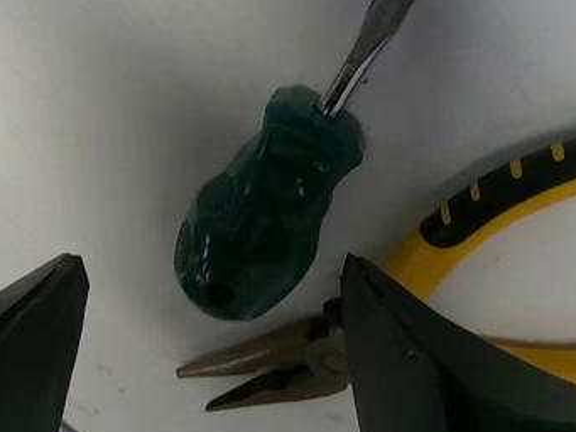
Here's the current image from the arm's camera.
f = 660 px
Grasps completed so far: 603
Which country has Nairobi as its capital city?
Nairobi is the capital of Kenya.
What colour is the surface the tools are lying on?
White or light grey
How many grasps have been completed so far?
So far, 603 grasps have been completed.
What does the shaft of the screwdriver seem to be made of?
The shaft seems to be made of shiny metal.
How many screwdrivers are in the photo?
Just one
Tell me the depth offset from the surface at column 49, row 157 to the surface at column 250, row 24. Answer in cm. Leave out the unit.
-3.7
